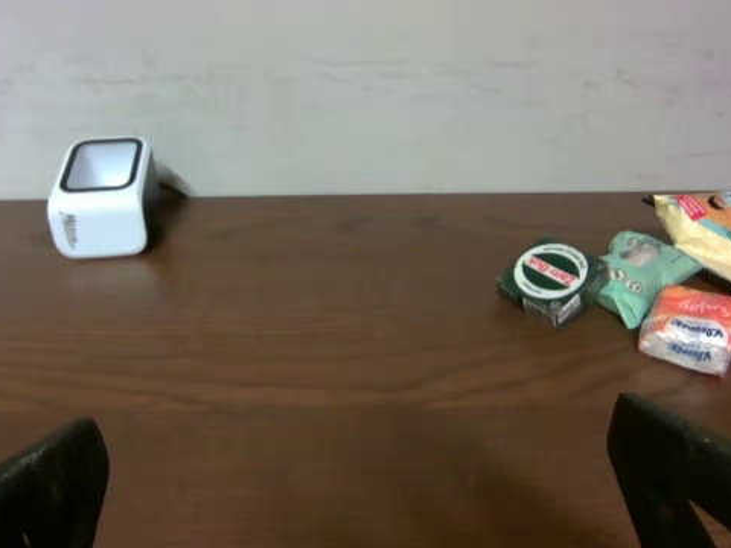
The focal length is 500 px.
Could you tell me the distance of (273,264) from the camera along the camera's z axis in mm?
468

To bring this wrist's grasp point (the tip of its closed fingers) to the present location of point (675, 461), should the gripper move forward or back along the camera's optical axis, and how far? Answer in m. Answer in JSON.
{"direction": "back", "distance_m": 0.020}

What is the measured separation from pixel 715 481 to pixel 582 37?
0.559m

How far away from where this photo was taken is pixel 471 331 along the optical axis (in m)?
0.388

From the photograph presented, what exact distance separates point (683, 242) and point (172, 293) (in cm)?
45.5

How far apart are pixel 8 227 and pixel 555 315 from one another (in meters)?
0.568

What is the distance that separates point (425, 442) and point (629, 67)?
0.473 metres

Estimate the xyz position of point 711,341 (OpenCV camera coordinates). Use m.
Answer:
(0.233, 0.046, 0.340)

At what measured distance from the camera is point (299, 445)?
0.961 feet

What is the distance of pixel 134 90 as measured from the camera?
53.2cm

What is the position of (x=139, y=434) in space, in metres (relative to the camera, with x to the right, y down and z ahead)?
(-0.139, 0.099, 0.297)

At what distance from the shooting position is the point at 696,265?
44.0cm

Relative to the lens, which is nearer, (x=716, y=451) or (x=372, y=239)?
(x=716, y=451)

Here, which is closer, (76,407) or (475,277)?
(76,407)

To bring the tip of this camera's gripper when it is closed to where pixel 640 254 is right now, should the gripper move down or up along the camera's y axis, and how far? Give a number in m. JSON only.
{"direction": "up", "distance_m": 0.051}

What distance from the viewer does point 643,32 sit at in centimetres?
52.1

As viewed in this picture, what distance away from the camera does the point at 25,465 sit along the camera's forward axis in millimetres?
70

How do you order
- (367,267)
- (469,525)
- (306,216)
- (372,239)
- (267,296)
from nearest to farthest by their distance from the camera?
(469,525) < (267,296) < (367,267) < (372,239) < (306,216)

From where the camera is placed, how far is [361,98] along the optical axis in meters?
0.544

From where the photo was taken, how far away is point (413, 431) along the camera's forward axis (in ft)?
0.997

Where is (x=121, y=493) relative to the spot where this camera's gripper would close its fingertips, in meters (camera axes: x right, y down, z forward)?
(-0.129, 0.086, 0.168)

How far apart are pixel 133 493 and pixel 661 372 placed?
349 mm

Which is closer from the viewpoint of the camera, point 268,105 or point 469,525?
point 469,525

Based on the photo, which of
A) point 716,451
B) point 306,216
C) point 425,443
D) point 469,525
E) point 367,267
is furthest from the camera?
point 306,216

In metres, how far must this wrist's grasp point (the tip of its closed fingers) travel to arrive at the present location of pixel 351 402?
0.233

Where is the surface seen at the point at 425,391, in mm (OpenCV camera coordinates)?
(40, 79, 331)

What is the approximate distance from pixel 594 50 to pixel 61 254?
58.9 centimetres
